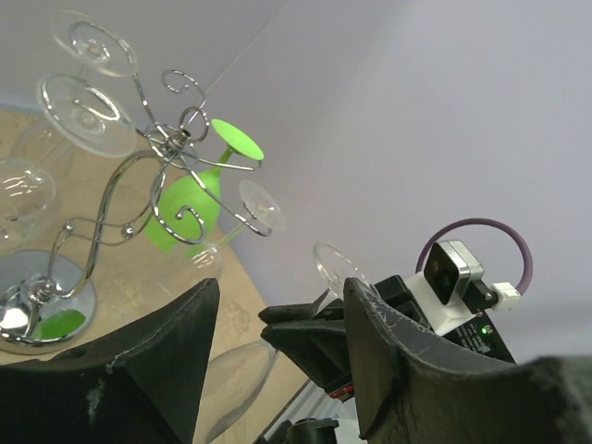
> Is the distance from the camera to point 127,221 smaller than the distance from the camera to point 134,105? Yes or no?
Yes.
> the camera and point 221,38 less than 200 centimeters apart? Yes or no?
Yes.
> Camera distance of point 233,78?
Estimated at 90.1 centimeters.
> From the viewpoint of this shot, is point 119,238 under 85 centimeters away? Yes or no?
Yes.
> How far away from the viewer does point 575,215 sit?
I'd estimate 62.0 centimeters.
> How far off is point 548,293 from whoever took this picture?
Roughly 64.5 centimeters from the viewpoint.
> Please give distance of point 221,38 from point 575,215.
Straight line: 79.8 centimeters.
